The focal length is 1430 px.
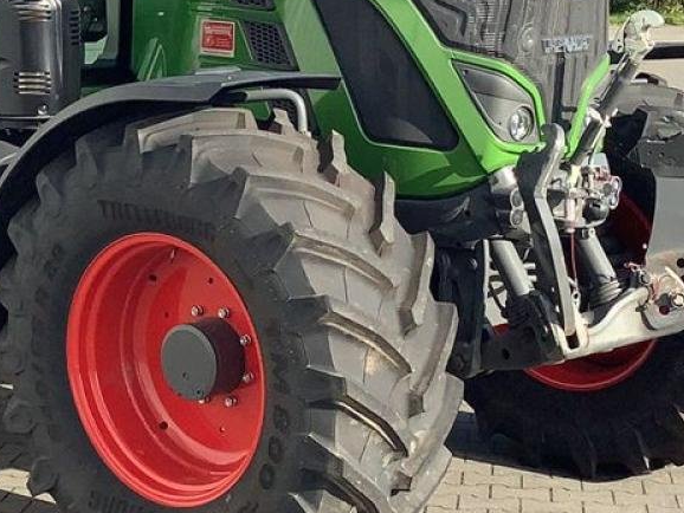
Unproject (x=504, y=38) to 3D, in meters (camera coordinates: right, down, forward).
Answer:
(0.45, -0.60, 3.97)

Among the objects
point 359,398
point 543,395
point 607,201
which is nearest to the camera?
point 359,398

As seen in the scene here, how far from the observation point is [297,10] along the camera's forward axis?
4.02m

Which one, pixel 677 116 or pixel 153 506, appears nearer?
pixel 153 506

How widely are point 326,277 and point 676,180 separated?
53.7 inches

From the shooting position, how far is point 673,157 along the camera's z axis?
14.1 ft

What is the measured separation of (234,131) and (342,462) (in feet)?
2.86

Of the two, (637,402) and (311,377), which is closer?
(311,377)

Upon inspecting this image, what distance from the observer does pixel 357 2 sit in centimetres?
393

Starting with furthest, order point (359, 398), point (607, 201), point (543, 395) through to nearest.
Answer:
point (543, 395) → point (607, 201) → point (359, 398)

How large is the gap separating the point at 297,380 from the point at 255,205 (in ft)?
1.41

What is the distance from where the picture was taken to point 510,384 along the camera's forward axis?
5040 mm

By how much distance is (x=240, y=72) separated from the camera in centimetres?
384

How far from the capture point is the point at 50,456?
393 centimetres

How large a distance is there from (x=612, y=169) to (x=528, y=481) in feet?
3.49

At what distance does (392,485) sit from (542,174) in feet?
3.22

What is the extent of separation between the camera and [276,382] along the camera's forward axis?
138 inches

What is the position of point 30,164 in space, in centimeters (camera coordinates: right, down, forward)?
(-87, -25, 394)

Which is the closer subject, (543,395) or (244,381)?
(244,381)

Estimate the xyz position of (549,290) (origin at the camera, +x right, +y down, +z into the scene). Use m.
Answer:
(0.56, 0.09, 3.99)

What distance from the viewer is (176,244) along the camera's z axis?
3.65 m

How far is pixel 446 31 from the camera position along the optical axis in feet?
12.7

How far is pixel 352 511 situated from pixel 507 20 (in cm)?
140
